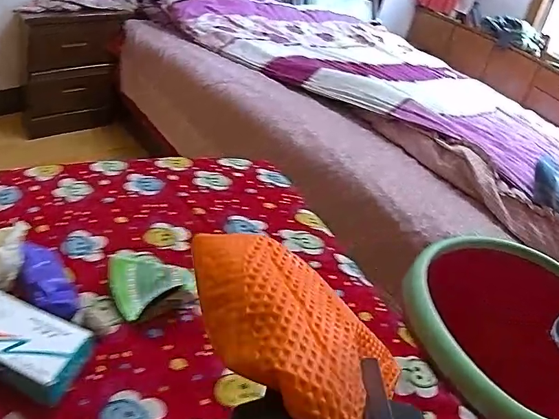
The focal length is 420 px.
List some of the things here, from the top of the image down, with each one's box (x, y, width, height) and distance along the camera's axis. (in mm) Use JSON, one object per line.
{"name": "brown wooden nightstand", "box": [21, 11, 110, 127], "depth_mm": 1340}
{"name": "purple plastic wrapper", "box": [19, 242, 60, 79], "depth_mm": 228}
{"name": "green plastic wrapper", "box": [108, 251, 89, 72], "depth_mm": 274}

